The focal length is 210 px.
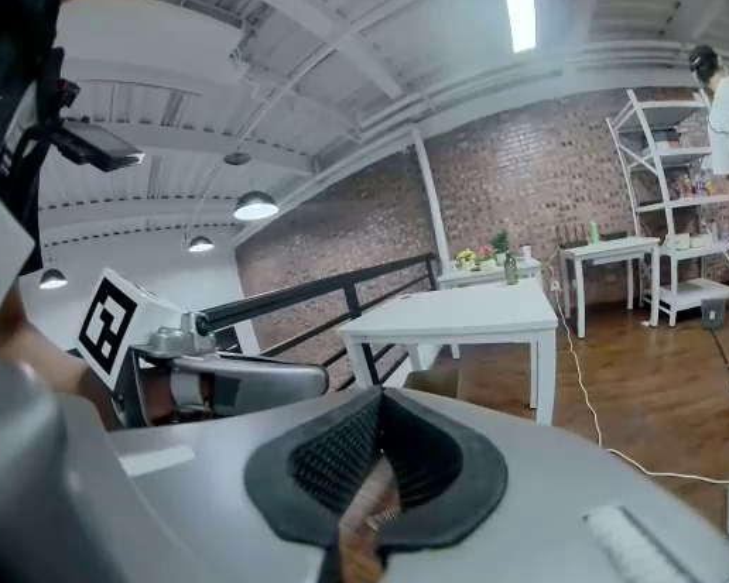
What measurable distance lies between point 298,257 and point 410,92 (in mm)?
3063

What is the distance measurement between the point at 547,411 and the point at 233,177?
4286mm

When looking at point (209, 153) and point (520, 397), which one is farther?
point (209, 153)

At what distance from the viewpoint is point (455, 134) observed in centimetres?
192.4

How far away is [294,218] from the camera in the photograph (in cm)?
366.3

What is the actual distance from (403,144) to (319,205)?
160.1 centimetres

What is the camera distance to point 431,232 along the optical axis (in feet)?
7.743

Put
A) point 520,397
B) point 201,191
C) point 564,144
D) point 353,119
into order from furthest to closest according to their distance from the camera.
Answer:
point 201,191, point 353,119, point 564,144, point 520,397

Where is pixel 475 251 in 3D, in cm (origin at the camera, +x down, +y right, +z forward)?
(-43.0, 120.6, 213.2)

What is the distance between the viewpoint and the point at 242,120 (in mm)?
1843

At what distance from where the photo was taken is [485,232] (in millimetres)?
2026

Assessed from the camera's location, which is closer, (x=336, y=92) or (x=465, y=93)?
(x=465, y=93)

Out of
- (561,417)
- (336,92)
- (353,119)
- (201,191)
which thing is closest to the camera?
(561,417)

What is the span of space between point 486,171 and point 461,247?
0.880 metres

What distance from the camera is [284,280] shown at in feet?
13.839

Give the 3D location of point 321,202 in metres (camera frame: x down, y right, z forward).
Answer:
(-1.402, -0.697, 3.229)

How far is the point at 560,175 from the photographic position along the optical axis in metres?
1.444

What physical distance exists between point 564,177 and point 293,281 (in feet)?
14.275

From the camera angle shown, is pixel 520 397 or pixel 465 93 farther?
pixel 465 93

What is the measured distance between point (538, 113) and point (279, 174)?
379.4 cm

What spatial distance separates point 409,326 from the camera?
27.25 inches

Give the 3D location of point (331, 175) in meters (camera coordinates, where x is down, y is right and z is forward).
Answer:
(-1.739, -0.523, 2.987)

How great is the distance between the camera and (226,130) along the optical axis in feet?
6.248
